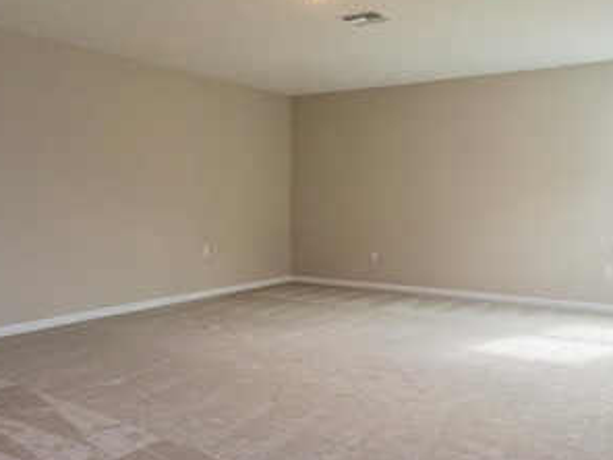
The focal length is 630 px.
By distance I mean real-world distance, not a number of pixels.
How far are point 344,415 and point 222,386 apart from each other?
0.85 meters

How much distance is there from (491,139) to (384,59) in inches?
68.4

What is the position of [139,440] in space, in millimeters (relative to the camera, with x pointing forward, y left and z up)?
(3042, 807, -1004)

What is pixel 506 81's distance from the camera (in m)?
7.16

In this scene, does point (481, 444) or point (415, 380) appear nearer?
point (481, 444)

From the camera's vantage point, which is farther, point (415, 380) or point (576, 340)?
point (576, 340)

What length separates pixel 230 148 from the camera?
764 centimetres

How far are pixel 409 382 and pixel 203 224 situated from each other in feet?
12.4

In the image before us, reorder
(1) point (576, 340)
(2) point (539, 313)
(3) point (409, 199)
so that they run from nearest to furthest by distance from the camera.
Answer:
(1) point (576, 340) < (2) point (539, 313) < (3) point (409, 199)

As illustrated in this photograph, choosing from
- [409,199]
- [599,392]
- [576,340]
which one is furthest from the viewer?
[409,199]

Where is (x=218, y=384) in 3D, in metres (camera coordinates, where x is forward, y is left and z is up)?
(3.98, 0.56, -0.96)

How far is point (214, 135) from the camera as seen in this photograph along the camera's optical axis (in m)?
7.37

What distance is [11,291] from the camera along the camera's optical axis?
523 centimetres

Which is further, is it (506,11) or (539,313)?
(539,313)

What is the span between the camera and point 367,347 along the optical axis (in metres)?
5.07

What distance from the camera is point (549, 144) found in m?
6.94

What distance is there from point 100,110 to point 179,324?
7.12ft

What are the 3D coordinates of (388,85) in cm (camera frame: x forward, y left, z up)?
(785, -99, 178)

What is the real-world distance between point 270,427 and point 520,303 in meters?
4.57

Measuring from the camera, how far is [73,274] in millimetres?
5752

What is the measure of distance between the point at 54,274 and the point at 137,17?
2.42 metres

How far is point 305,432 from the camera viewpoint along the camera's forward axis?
10.6ft

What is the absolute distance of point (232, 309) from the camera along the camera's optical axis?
6559mm
